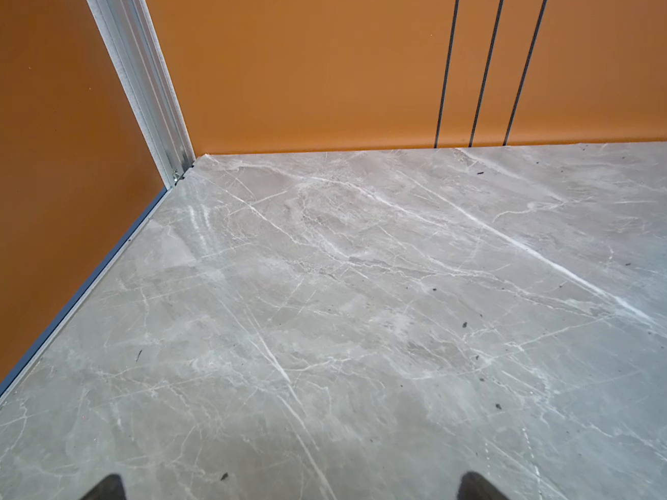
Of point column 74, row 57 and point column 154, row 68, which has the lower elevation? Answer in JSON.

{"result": "point column 154, row 68"}

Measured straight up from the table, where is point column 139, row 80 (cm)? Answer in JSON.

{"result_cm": 8.8}

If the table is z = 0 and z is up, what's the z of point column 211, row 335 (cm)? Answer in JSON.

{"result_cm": 0.0}

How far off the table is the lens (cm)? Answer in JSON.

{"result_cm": 18.1}

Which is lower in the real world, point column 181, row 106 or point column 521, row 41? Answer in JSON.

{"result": "point column 181, row 106"}

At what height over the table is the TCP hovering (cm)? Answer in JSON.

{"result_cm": 7.9}

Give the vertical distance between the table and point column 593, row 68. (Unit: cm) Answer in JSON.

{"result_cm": 5.2}

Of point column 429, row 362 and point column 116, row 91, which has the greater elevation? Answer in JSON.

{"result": "point column 116, row 91"}

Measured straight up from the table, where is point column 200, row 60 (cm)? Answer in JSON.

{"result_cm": 9.3}

